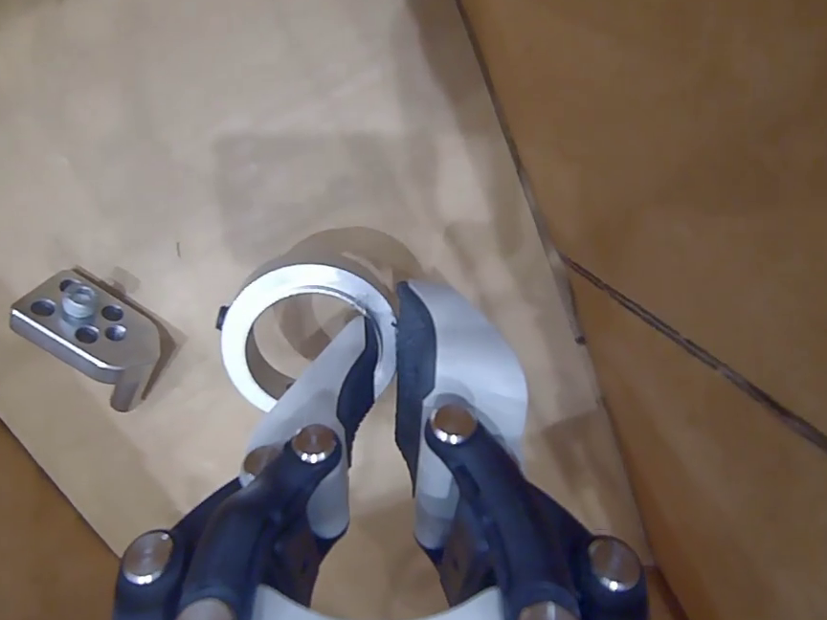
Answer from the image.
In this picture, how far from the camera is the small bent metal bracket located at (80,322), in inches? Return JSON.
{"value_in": 5.6}
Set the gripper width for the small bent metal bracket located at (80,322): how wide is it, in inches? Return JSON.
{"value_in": 1.0}
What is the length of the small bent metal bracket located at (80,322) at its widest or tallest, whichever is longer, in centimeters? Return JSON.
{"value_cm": 4.4}
